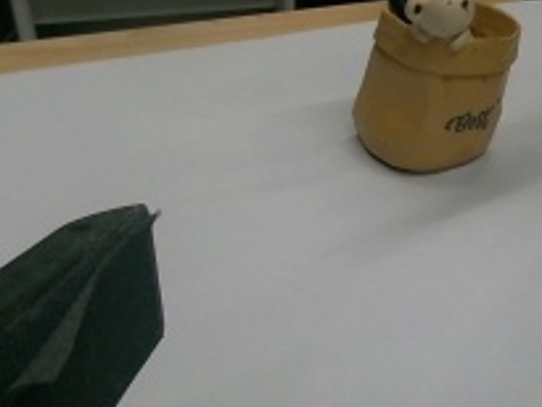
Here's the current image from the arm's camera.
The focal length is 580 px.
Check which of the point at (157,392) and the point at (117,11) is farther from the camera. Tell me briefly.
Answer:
The more distant is the point at (117,11).
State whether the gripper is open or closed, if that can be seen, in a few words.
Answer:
Can't tell from this view
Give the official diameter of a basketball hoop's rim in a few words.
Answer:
18 inches (about 46 cm)
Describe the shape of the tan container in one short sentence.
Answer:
It is a rounded, sack-like pot with an open top and a thick folded rim.
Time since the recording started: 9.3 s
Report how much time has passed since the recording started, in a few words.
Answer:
9.3 seconds
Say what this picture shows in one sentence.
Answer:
A tan sack-shaped pot with dark lettering and a small animal figure at its rim stands on a white surface, with a dark angular object at the lower left.
